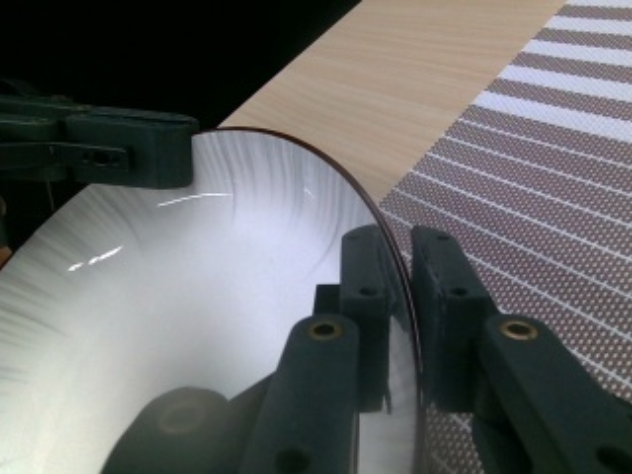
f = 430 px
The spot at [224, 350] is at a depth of 17.7 cm.
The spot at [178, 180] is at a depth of 16.7 cm.
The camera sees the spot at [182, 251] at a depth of 18.6 cm.
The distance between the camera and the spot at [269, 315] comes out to 17.3 cm.
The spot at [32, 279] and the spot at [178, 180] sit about 7.4 cm from each other.
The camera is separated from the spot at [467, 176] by 18.7 cm.
